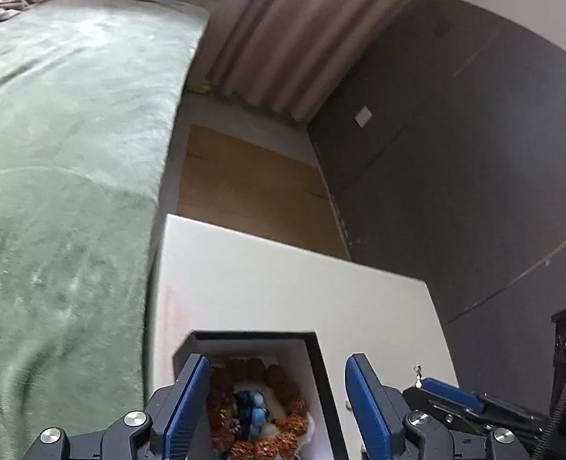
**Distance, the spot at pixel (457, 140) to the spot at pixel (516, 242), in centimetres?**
Approx. 42 centimetres

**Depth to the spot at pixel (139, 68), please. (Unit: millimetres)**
Approx. 495 millimetres

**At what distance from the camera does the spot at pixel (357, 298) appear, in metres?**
Approx. 0.38 metres

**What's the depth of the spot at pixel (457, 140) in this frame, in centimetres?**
Approx. 89 centimetres

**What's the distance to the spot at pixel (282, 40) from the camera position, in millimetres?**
Approx. 1314 millimetres

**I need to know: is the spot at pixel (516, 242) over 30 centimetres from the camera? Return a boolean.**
True

